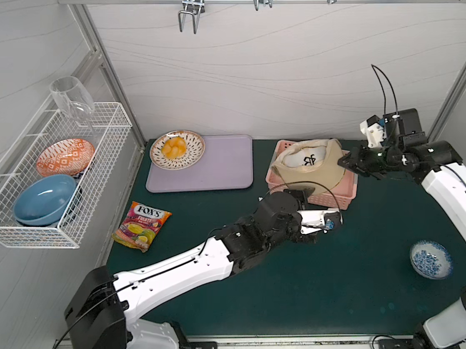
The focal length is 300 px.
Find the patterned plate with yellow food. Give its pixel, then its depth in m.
(172, 150), 1.155 m
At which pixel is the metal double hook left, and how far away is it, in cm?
(194, 4), 79.8 cm
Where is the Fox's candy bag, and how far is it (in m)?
(142, 221), 0.982 m
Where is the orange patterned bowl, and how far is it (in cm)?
(71, 156), 72.6 cm
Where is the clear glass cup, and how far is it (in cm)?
(78, 105), 70.0 cm
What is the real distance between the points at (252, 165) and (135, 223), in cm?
44.1
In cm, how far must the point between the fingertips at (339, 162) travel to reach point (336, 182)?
6.0
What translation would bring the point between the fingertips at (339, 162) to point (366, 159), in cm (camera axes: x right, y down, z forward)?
4.0, -0.4, -10.1
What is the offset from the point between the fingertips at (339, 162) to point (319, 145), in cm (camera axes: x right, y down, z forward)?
-3.1, -5.3, 12.9
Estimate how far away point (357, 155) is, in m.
0.68
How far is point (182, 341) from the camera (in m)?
0.65
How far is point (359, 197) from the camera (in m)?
0.97
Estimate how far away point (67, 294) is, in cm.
81.5
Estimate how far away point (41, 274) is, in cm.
72.7
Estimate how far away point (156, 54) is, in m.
0.99
